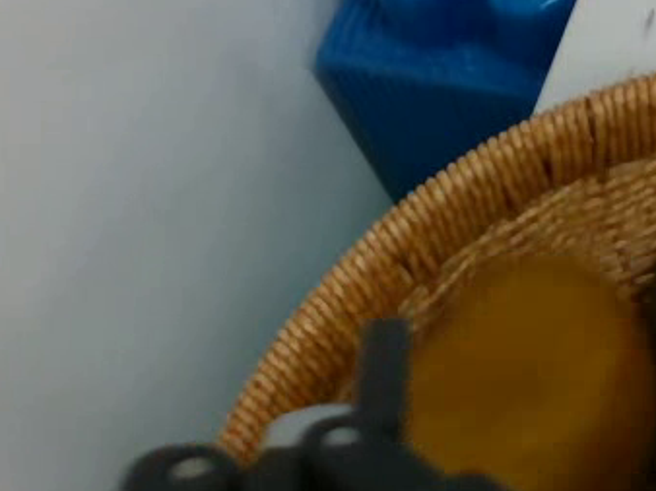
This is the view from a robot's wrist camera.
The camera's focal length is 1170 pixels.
The actual distance between the spot at pixel (6, 195) and the spot at pixel (363, 441) is close to 31.4 centimeters.
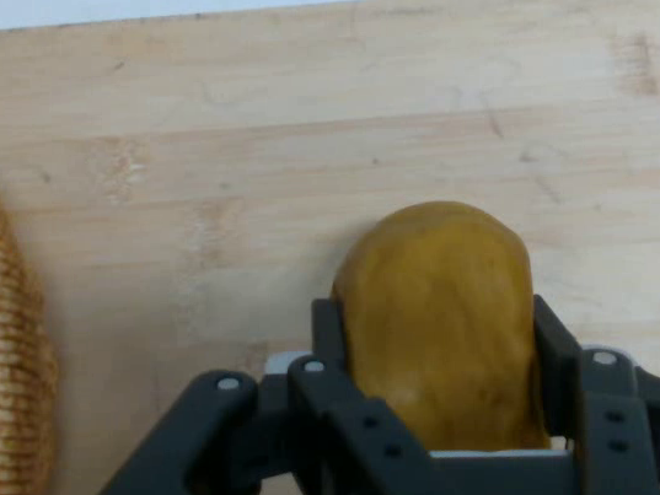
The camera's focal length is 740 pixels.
The actual distance between the spot at pixel (548, 359) and the spot at pixel (616, 198) is close to 8.3 centimeters.
